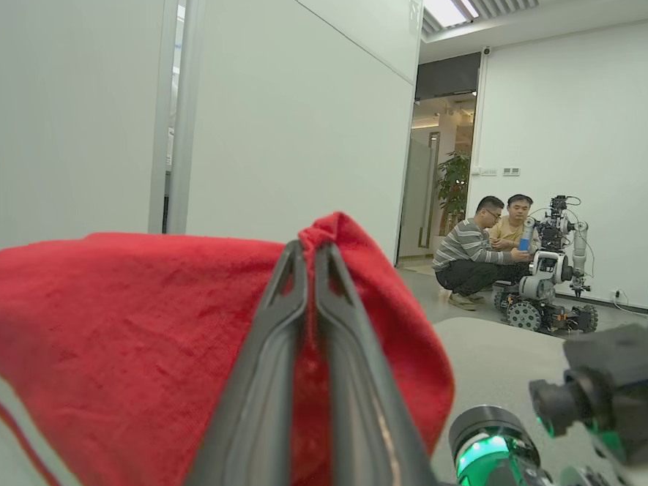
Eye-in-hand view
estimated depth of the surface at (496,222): 117.7 in.
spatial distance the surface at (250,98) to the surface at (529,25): 152.3 in.
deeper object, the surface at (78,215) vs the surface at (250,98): The surface at (250,98).
